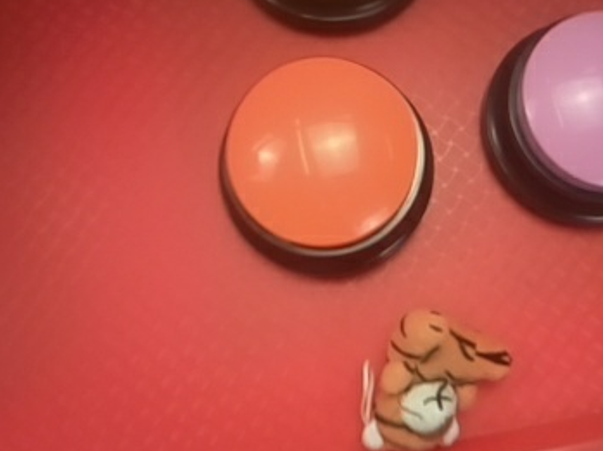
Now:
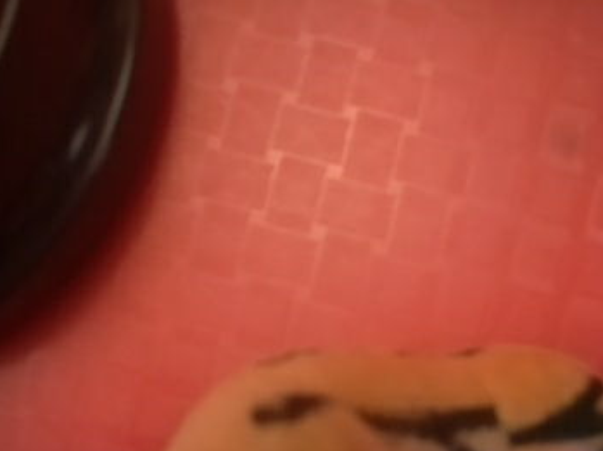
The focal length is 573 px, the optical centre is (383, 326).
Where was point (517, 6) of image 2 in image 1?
[530, 236]
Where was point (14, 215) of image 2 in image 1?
[380, 251]
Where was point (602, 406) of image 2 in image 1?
[504, 358]
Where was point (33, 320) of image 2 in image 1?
[354, 274]
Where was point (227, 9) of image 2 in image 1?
[444, 203]
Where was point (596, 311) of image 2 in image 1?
[517, 335]
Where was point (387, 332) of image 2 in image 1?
[456, 318]
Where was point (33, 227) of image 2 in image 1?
[381, 255]
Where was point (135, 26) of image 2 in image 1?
[425, 212]
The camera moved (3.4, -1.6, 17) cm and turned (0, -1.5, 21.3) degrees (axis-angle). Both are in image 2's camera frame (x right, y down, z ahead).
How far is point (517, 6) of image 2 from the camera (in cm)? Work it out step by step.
Match in image 1: (530, 236)
Lens distortion: too large to triangulate
Depth ≈ 7.8 cm
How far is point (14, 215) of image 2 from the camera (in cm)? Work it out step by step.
Match in image 1: (380, 251)
Lens distortion: too large to triangulate
Depth ≈ 5.9 cm
